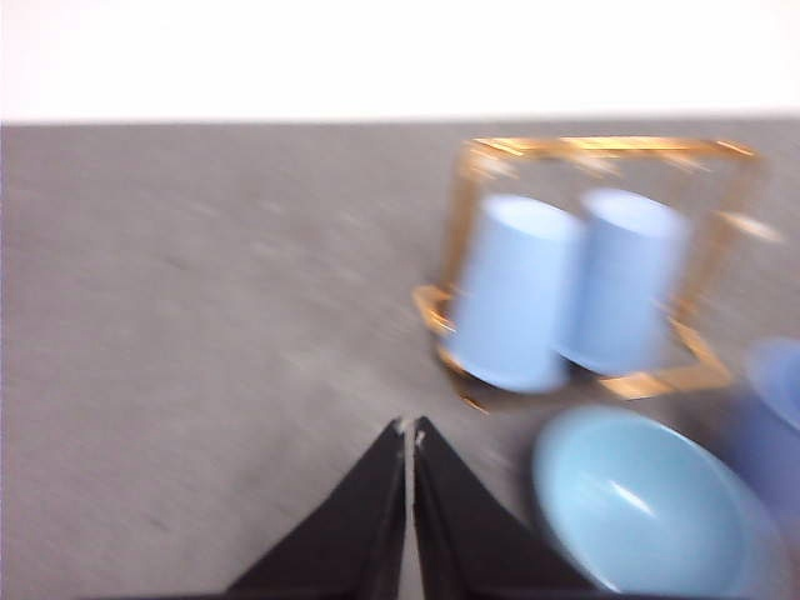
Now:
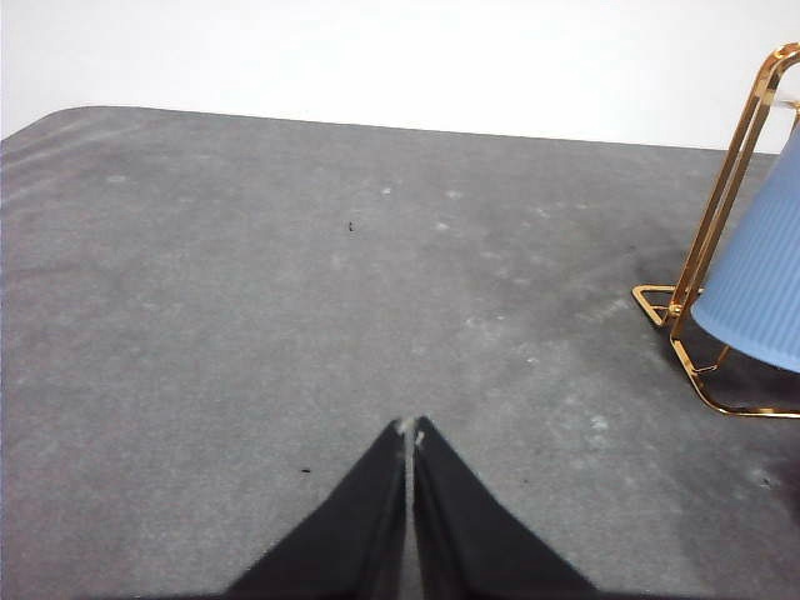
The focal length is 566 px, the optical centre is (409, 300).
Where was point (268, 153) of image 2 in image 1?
[83, 176]
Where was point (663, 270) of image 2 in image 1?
[450, 270]
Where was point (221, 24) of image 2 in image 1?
[7, 39]
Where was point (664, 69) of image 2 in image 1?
[458, 49]
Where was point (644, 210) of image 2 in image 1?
[442, 202]
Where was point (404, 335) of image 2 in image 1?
[231, 382]
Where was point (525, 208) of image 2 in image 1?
[340, 214]
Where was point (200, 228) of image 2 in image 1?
[26, 290]
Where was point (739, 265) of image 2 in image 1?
[468, 311]
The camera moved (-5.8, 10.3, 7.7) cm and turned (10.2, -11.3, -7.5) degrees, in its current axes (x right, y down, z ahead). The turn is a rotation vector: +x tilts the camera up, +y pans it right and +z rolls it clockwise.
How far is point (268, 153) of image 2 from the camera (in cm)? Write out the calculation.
Match in image 1: (83, 176)
Lens distortion: small
With the camera's turn undone = (83, 176) rotated by (-10.2, 11.3, 7.5) degrees = (234, 255)
Disparity in y = 255 − 153 = 102 px
Pixels from centre = 255 − 300 = -45 px
Depth = (focal length × move down − pixels from centre × move ahead) ÷ disparity = (566 × 10.3 − (-45) × 7.7) ÷ 102 = (5829.8 − (-346.5)) ÷ 102 = 6176.3 ÷ 102 = 60.6 cm
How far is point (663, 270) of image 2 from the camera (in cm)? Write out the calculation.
Match in image 1: (450, 270)
Lens distortion: small
With the camera's turn undone = (450, 270) rotated by (-10.2, 11.3, 7.5) degrees = (563, 385)
Disparity in y = 385 − 270 = 115 px
Pixels from centre = 385 − 300 = 85 px
Depth = (focal length × move down − pixels from centre × move ahead) ÷ disparity = (566 × 10.3 − 85 × 7.7) ÷ 115 = (5829.8 − 654.5) ÷ 115 = 5175.3 ÷ 115 = 45.0 cm
